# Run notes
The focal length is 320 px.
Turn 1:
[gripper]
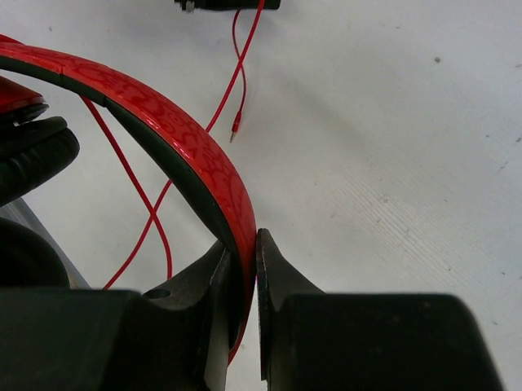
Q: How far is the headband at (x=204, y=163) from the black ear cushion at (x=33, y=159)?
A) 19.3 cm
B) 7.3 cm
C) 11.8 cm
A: B
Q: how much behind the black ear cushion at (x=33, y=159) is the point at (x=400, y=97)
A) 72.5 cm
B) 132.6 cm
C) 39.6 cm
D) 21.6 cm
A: D
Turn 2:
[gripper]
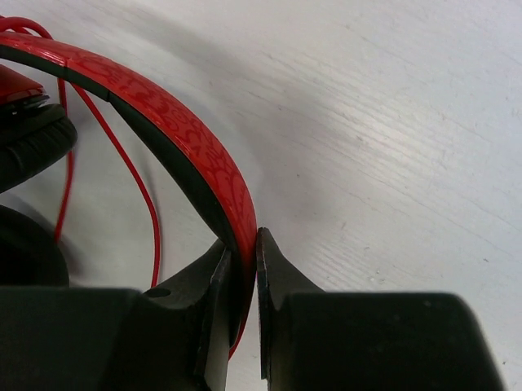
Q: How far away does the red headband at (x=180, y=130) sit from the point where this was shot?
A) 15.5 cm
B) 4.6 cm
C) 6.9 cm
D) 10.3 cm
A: D
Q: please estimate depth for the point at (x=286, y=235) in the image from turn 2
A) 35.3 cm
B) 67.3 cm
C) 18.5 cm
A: C
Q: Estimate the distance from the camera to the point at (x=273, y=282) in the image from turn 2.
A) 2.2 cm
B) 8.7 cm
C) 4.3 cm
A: B
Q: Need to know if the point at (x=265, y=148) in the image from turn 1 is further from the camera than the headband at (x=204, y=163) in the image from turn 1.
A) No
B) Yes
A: B
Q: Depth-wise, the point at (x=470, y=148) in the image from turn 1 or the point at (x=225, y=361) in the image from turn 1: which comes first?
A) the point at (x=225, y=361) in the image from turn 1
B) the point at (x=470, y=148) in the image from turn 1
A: A
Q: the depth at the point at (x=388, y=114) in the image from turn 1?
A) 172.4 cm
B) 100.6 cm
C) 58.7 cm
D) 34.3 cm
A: D
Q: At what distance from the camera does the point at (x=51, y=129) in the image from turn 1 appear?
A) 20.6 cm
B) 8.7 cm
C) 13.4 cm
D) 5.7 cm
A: C
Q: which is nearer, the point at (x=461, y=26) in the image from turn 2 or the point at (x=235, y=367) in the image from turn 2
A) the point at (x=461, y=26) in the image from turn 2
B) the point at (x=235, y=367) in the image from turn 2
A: A
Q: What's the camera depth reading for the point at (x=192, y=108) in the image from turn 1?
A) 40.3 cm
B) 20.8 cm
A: A
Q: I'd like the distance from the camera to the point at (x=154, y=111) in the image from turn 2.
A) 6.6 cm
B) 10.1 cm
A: B
